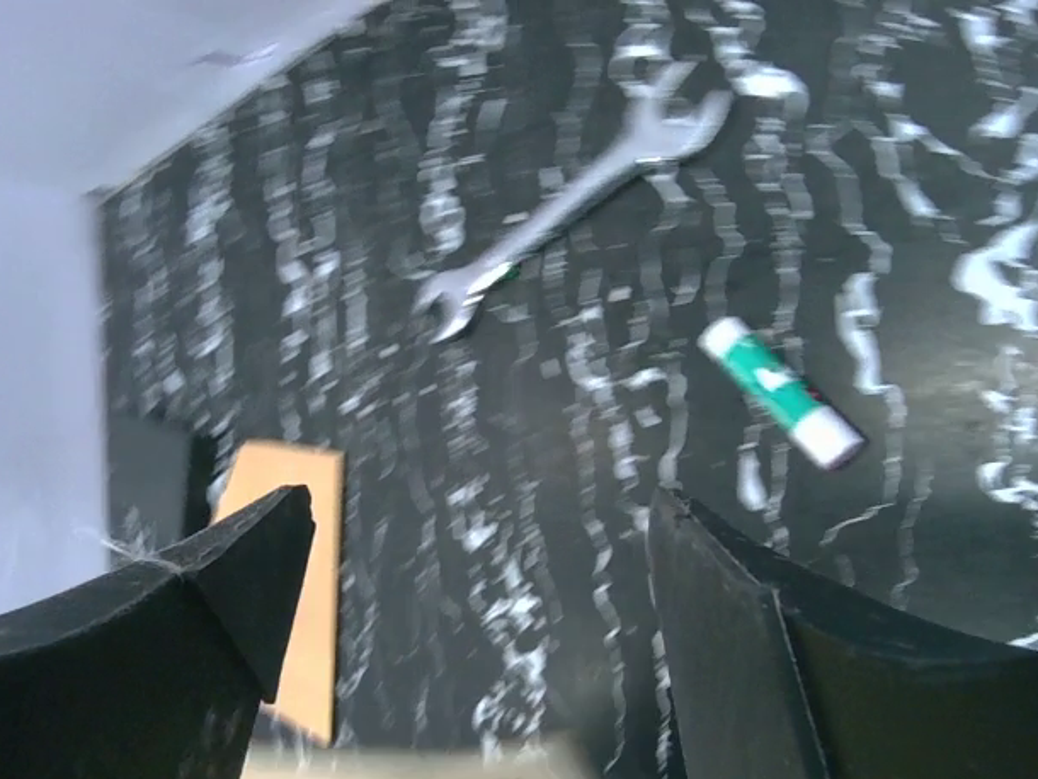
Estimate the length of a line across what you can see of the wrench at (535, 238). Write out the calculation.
True size ≈ 19.2 cm
Endpoints: (437, 325), (674, 118)
Size in the image = √((674 - 437)² + (325 - 118)²) = 315 px
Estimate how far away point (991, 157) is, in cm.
28.8
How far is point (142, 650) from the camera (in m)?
0.08
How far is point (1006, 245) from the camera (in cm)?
28.4
